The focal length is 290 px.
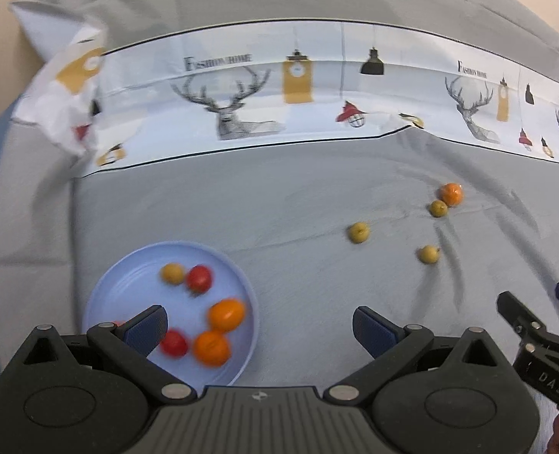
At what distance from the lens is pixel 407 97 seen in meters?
0.554

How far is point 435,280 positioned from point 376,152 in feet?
0.809

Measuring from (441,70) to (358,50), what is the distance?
0.702 ft

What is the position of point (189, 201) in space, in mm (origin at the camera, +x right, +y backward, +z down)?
(-127, -390, -36)

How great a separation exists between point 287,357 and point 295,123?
41.0 centimetres

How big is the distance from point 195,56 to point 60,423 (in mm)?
559

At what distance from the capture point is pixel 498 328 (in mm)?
280

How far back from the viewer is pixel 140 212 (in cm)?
37.3

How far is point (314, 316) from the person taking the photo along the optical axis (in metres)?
0.299

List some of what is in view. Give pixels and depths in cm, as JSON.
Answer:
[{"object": "blue plate", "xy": [116, 278], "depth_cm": 29.0}]

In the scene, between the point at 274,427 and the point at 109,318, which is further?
the point at 109,318

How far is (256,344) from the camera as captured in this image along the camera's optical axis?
0.907ft

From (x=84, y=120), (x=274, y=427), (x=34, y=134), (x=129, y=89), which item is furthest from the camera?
(x=129, y=89)

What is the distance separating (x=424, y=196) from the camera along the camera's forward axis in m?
0.416

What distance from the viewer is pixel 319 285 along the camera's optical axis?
32.3cm

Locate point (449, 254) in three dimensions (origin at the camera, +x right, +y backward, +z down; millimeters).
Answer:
(240, -350, 36)

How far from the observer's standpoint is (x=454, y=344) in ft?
0.270

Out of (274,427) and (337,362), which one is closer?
(274,427)
